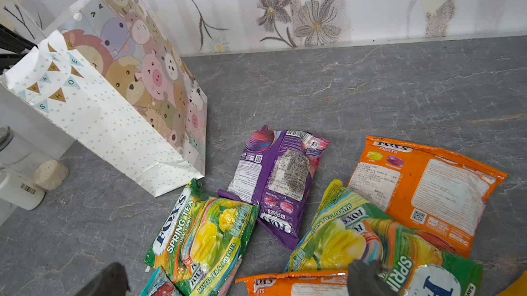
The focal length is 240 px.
Operator: A bar sliding in from the right side of the image would reach which one last, the purple glossy packet at x=271, y=183 or the orange glossy packet at x=430, y=187?
Robot: the purple glossy packet
Operator: Which side of the purple glossy packet at x=271, y=183 is its far side from the gripper, right or left, as the camera sees it?
Robot: right
Operator: If this photo were flipped left to right, which half would the orange glossy packet at x=430, y=187 appear in, right or left?
Robot: left
